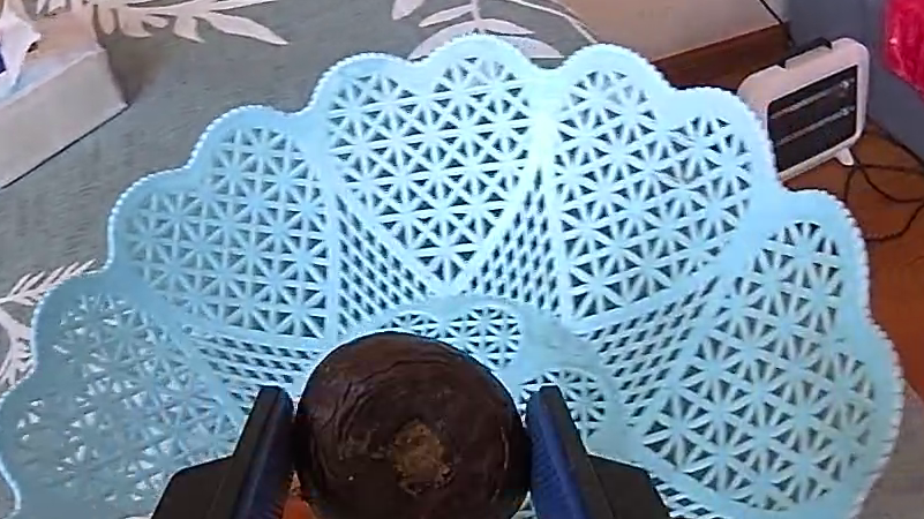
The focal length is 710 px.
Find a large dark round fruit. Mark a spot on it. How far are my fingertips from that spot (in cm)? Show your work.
Where the fingertips would meet: pixel (409, 425), depth ≈ 12.9 cm
Large dark round fruit: pixel (408, 434), depth ≈ 11.2 cm
Forward = object depth − fingertip depth = 11.2 − 12.9 = -1.7 cm
Right of the fingertips ≈ 0.0 cm
Down from the fingertips ≈ -0.3 cm
Total distance = √(forward² + right² + down²) = √((-1.7)² + 0.0² + (-0.3)²) = 1.7 cm
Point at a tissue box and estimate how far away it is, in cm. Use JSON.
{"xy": [23, 117], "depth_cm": 34.0}
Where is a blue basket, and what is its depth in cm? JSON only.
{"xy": [600, 231], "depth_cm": 20.0}
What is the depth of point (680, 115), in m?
0.18
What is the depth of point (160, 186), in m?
0.22
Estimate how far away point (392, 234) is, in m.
0.23
